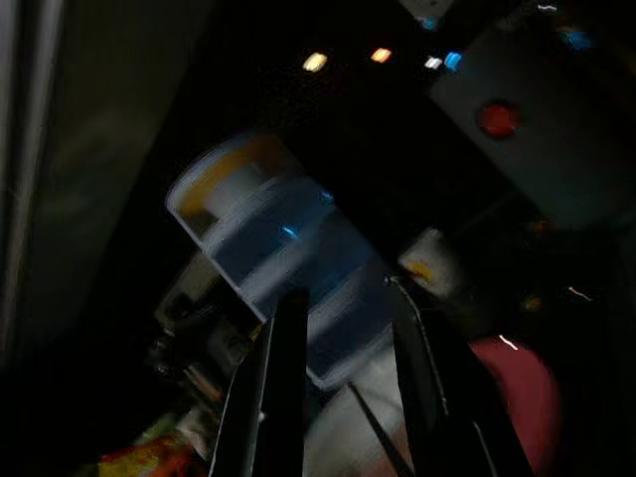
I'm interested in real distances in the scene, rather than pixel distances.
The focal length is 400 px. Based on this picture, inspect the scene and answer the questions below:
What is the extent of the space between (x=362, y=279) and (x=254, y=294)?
0.583ft

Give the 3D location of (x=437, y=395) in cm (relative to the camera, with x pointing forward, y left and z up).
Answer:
(6.7, -2.0, -2.8)

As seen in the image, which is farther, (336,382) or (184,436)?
(184,436)

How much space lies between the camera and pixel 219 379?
2.712 feet

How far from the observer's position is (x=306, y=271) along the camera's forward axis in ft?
2.179

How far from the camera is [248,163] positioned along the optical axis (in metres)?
0.656

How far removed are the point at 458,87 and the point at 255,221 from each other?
1.186ft

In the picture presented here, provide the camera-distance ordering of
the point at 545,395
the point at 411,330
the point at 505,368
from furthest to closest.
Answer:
1. the point at 505,368
2. the point at 545,395
3. the point at 411,330

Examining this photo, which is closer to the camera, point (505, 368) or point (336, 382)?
point (505, 368)

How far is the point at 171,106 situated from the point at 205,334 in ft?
1.630

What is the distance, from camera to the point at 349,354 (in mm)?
660

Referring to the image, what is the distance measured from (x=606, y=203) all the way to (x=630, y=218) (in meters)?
0.036

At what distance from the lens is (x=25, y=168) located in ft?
2.275

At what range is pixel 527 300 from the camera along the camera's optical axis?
0.418 meters

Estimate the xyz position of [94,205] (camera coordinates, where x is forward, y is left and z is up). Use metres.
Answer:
(0.937, 0.518, 0.054)

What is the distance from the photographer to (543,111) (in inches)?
17.46

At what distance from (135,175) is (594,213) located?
3.006 feet

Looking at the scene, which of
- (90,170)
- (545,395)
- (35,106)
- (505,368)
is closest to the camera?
(545,395)

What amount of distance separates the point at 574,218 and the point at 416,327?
475mm

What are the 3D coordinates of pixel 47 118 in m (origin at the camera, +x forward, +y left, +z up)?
(0.636, 0.427, 0.173)

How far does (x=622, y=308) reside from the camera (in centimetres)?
34.3

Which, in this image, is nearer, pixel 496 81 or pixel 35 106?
pixel 496 81

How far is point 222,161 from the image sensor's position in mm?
635
